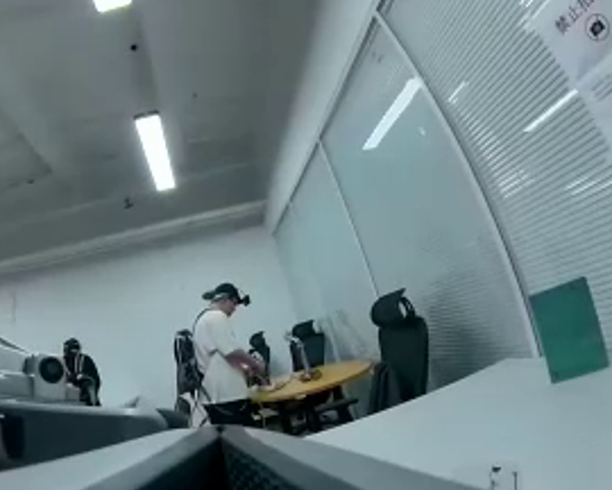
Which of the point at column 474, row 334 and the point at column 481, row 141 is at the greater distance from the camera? the point at column 474, row 334
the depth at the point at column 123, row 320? 4.06 m
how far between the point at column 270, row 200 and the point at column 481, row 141 3.32 m
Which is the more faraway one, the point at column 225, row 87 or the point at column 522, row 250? the point at column 225, row 87
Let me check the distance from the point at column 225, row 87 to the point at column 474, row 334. 3.20 m
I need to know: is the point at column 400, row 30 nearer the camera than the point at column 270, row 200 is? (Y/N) Y
